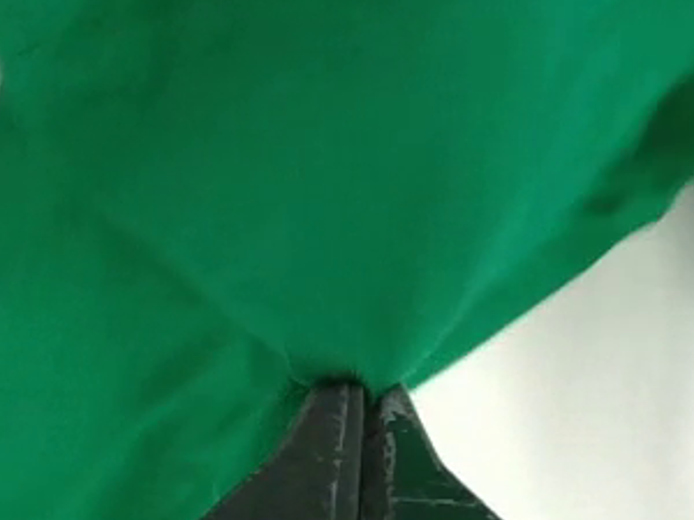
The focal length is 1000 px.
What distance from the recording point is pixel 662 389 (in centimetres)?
37.0

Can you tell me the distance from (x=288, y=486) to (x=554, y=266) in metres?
0.228

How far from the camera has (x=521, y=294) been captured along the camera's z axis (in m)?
0.313

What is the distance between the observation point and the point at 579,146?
24.8 centimetres

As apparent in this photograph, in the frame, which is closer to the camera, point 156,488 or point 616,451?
point 156,488

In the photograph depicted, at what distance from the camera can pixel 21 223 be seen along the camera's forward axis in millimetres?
237

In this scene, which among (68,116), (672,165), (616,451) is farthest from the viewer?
(616,451)

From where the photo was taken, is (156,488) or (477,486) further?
(477,486)

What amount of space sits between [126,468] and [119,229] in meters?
0.061

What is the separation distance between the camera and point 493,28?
0.800 feet

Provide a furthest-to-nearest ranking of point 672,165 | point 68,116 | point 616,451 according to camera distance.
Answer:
point 616,451, point 672,165, point 68,116

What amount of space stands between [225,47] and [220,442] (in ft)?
0.335

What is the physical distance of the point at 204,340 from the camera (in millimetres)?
260

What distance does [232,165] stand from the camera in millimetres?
240

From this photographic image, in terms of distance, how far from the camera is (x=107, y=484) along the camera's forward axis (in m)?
0.253

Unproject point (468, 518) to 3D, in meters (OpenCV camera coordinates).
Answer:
(0.011, 0.024, 0.091)

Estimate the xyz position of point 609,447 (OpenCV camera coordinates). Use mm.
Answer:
(95, 68, 359)

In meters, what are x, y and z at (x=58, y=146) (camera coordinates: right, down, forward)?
(-0.067, -0.026, 0.235)

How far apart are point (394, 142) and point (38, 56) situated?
8.5 cm

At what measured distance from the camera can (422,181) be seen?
0.242 meters

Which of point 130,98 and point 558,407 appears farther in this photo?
point 558,407

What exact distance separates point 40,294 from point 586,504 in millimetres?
213

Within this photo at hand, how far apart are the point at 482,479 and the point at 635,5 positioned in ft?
0.520
